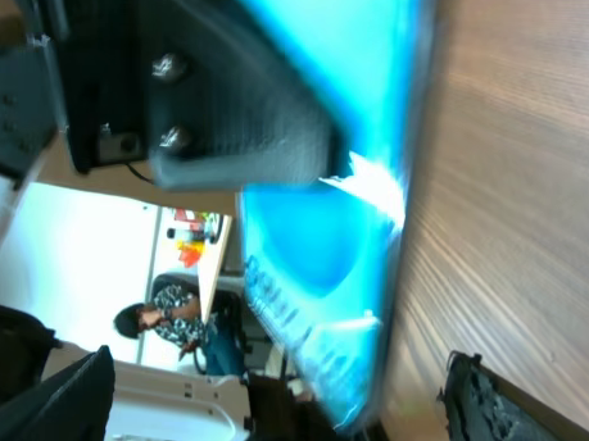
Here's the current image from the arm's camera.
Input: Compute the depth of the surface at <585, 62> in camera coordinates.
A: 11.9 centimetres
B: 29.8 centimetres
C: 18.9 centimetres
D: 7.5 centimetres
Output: B
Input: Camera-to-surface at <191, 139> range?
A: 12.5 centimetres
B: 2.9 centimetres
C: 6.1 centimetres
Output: A
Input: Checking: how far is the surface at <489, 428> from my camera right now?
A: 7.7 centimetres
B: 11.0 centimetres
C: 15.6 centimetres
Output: A
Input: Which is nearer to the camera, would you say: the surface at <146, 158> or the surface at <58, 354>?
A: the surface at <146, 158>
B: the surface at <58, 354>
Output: A
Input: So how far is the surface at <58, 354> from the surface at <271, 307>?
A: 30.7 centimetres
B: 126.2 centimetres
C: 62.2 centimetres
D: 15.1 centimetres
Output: A
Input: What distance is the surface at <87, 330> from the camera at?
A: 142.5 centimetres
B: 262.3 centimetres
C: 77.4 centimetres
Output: B
